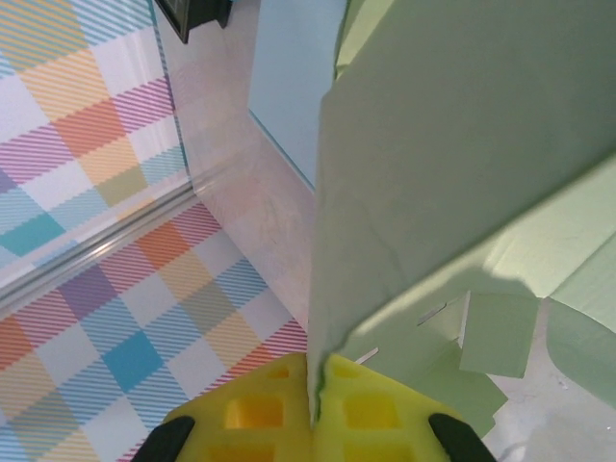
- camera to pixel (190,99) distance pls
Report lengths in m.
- The camera is 0.524 meters from pixel (190,99).
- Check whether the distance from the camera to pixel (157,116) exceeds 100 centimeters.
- nope
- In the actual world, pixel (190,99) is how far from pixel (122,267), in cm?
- It's about 45.0 centimeters.
